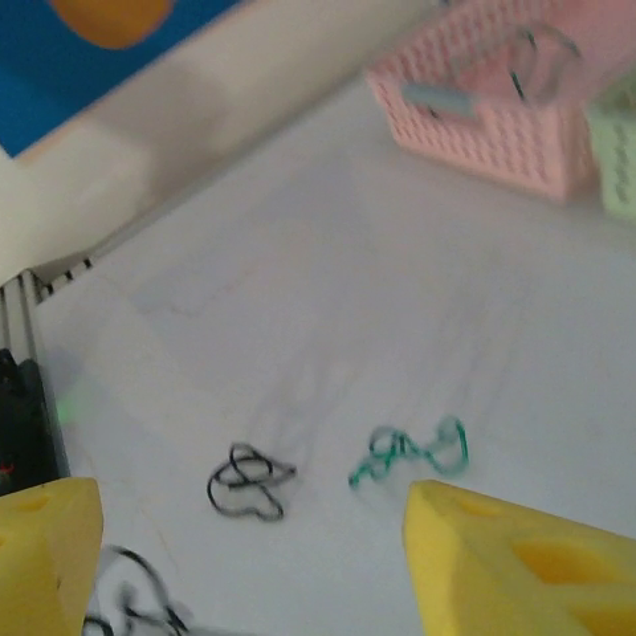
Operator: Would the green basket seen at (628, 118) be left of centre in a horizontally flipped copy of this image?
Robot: Yes.
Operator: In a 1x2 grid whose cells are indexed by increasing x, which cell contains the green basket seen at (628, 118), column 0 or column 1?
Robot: Column 1.
